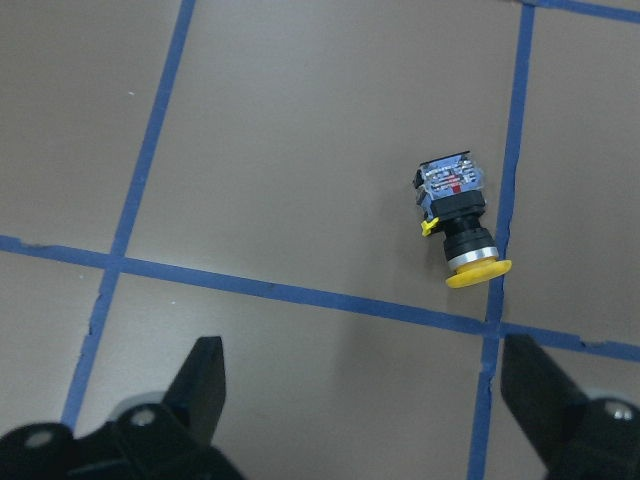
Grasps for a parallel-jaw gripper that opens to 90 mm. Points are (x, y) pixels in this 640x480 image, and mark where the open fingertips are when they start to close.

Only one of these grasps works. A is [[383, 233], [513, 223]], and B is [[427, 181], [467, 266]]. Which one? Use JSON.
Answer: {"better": "A", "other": "too_narrow"}

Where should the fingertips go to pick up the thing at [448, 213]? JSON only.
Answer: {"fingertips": [[401, 235], [494, 215]]}

